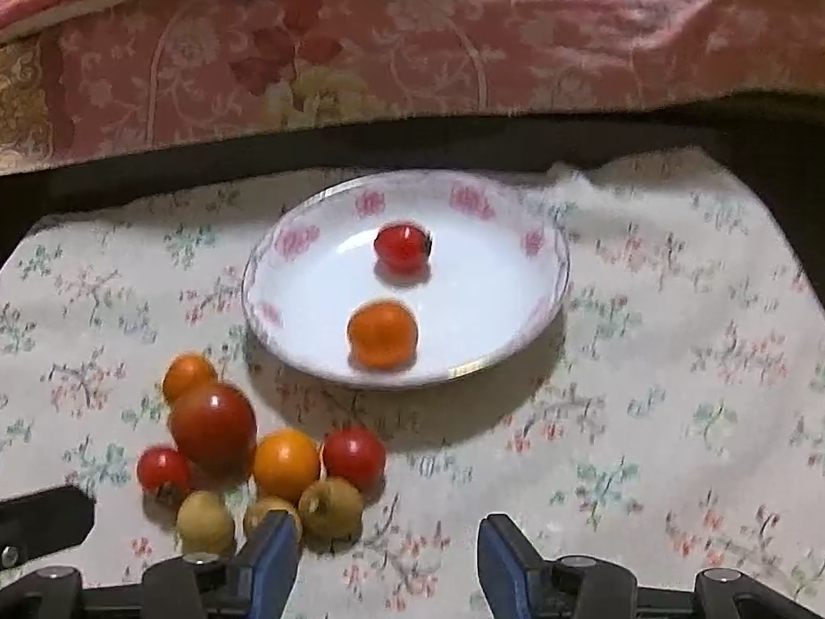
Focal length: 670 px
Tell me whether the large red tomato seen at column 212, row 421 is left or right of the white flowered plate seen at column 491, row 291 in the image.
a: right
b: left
b
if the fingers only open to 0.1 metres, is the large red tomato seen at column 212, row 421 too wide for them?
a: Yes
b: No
b
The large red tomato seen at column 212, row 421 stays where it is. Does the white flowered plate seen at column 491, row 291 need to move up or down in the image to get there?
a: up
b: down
b
